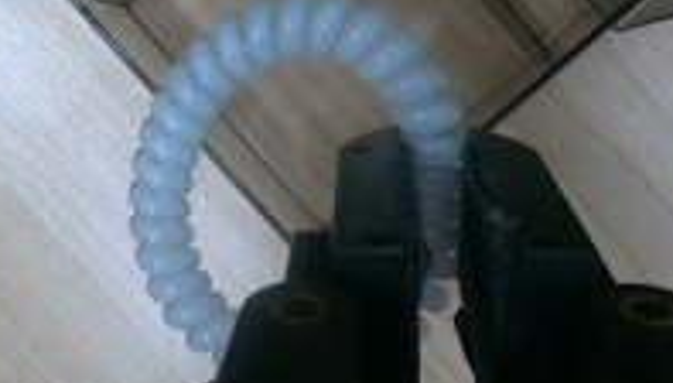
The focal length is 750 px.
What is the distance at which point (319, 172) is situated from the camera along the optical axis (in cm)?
17.8

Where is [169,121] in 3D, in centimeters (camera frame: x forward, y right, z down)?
(9.7, -2.2, -0.9)

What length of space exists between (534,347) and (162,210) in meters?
0.051

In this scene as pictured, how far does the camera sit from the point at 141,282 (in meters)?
0.182

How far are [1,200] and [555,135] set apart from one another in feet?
0.436

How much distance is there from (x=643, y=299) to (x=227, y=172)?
4.71 inches

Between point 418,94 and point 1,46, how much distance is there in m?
0.120

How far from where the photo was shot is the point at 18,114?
17.6 cm

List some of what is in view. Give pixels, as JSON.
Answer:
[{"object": "pale coiled hair tie", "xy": [162, 169]}, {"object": "pale coiled ring", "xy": [247, 145]}]

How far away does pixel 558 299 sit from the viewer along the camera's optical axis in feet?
0.248

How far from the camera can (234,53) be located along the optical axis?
9.5cm

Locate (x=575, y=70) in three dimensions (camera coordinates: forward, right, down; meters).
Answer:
(0.174, 0.057, -0.029)

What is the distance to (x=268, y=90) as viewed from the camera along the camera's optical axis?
175 mm

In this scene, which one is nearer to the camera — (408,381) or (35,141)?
(408,381)

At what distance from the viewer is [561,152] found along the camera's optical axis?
0.581 ft

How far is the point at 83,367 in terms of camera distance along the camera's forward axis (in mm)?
185

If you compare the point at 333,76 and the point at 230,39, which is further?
the point at 333,76
